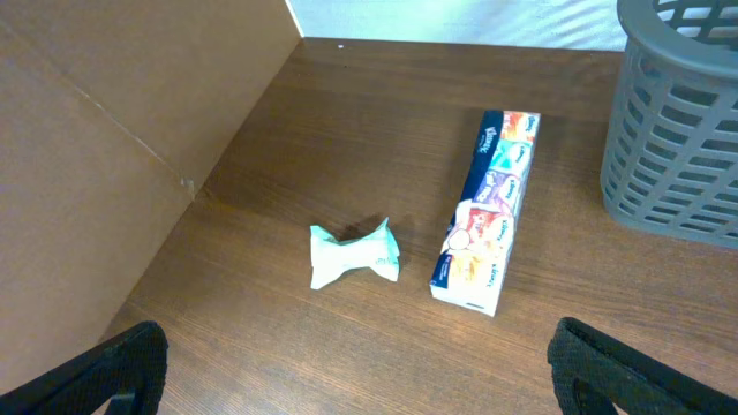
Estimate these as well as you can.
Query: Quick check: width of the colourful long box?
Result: 6.7 cm
